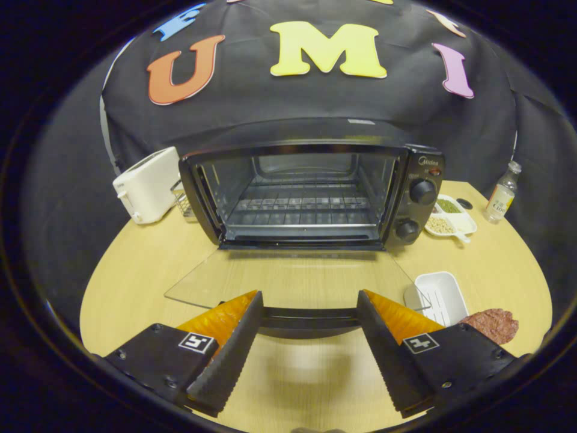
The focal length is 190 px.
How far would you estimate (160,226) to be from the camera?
44.4 centimetres

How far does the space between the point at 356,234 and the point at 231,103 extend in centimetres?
56.2

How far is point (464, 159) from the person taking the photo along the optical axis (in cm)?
48.9

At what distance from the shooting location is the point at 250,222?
33.6 cm

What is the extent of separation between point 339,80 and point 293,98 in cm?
15.7

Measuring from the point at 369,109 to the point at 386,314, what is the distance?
0.616 m

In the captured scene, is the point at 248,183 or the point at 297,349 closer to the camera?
the point at 297,349

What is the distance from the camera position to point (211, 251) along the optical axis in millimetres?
352

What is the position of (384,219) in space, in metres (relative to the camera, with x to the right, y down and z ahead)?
(0.140, 0.004, 0.259)

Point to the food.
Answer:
(493, 325)

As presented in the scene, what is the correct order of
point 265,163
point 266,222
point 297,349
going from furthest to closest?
point 265,163, point 266,222, point 297,349

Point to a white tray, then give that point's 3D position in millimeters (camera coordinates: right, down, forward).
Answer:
(445, 296), at (227, 138, 190)

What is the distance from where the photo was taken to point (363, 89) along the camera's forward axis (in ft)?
1.417

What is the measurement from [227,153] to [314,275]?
234 mm

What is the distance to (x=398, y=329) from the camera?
0.246ft

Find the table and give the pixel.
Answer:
[127,288]

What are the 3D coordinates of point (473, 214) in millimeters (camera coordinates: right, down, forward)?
(482, -8, 332)

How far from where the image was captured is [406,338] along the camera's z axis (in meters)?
0.064

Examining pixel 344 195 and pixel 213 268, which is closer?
pixel 213 268

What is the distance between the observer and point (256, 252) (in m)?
0.340
